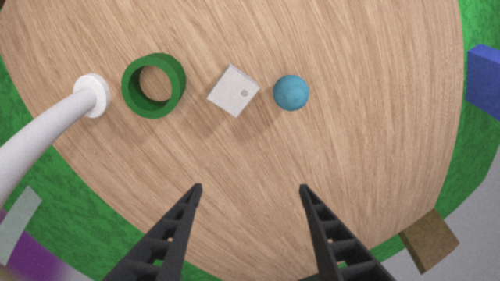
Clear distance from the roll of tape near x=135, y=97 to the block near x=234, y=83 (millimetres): 42 millimetres
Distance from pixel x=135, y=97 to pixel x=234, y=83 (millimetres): 171 millimetres
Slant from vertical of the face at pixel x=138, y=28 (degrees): 90°
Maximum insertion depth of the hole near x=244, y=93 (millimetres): 5 millimetres
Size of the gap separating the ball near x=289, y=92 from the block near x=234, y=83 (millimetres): 25 millimetres
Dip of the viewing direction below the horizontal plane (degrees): 58°
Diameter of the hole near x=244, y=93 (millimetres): 12 millimetres
